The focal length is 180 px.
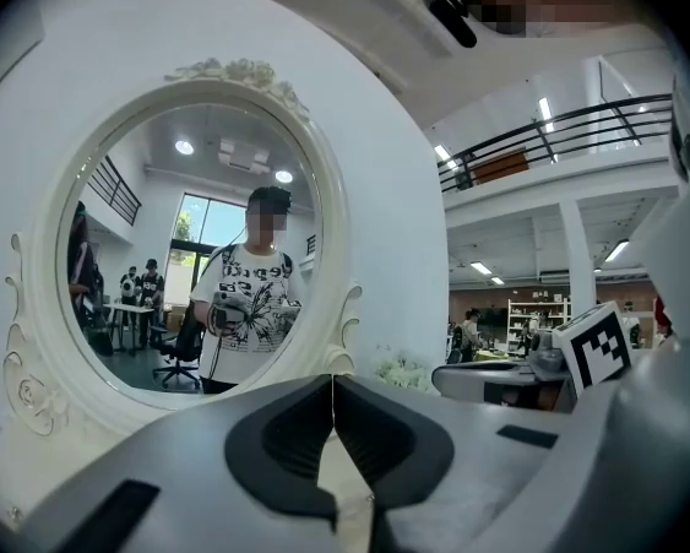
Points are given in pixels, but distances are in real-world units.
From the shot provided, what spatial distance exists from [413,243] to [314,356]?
46.4 cm

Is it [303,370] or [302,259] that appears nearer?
[303,370]

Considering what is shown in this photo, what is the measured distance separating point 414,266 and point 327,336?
0.39 metres

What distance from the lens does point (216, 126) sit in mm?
255

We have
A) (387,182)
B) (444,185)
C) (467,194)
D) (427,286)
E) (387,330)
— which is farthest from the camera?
(444,185)

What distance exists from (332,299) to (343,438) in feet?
0.78

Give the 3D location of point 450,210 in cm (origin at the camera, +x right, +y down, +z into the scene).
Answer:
(155.2, -97.9, 248.7)

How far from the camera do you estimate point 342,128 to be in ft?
1.38

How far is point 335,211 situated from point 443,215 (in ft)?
2.27

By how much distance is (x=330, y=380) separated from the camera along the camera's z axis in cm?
9.8

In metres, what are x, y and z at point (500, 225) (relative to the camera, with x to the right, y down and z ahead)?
(2.169, -0.732, 2.153)

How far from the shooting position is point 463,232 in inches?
102.65

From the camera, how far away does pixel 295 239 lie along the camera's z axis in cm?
32.5

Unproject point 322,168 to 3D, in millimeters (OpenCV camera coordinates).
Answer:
(-41, -212, 335)

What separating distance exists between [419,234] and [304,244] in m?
0.45

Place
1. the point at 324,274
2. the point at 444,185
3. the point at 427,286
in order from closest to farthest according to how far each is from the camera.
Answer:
the point at 324,274 → the point at 427,286 → the point at 444,185

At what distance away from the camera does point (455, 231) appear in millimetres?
2620

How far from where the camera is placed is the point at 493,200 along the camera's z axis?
78.43 inches

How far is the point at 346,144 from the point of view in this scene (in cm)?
42.1

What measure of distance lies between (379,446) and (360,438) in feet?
0.05

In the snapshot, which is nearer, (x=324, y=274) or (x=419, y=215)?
(x=324, y=274)

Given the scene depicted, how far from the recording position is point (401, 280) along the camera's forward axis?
51.3 cm

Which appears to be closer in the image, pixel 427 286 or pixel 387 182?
pixel 387 182
